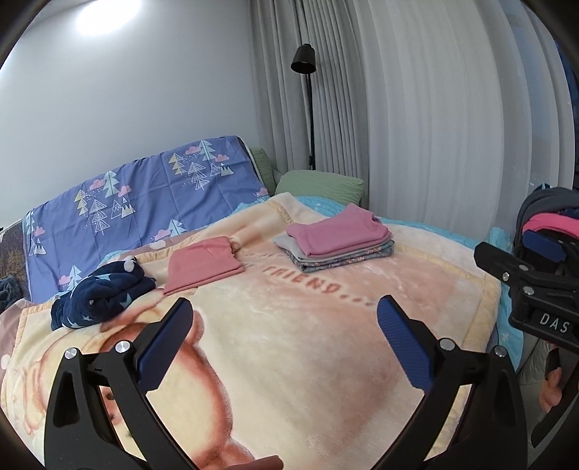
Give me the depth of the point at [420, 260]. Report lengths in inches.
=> Around 16.5 inches.
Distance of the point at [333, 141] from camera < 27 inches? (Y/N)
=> N.
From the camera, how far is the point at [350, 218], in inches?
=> Around 22.4 inches.
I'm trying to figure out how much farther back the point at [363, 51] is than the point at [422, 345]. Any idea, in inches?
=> Around 28.9 inches.
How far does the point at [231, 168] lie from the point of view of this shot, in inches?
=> Around 49.8 inches.
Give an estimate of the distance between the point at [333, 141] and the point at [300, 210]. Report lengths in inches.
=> Around 22.4 inches.
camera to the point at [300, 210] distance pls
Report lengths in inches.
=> Around 34.1 inches.
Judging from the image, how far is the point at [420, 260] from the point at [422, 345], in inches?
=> Around 17.0 inches.
